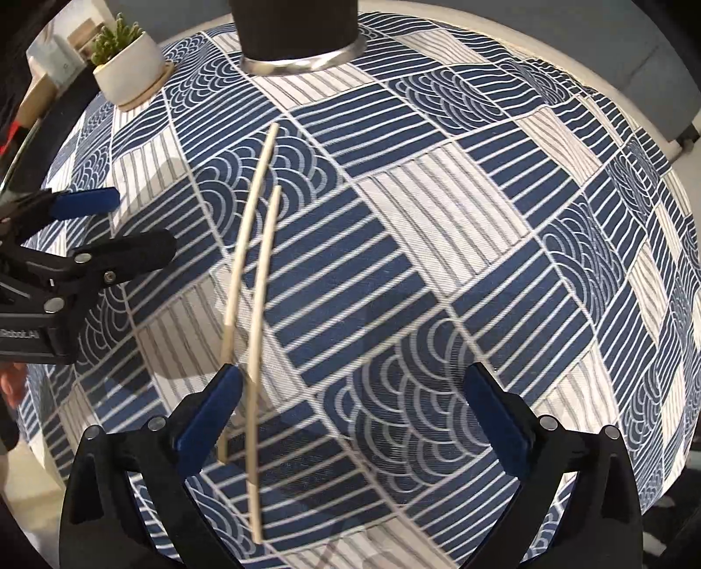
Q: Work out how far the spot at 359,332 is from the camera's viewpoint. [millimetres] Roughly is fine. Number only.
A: 120
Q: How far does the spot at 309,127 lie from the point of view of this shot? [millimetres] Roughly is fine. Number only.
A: 145
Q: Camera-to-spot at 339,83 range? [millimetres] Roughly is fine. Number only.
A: 156
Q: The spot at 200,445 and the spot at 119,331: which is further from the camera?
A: spot at 119,331
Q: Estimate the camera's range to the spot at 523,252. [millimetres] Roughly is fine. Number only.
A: 127
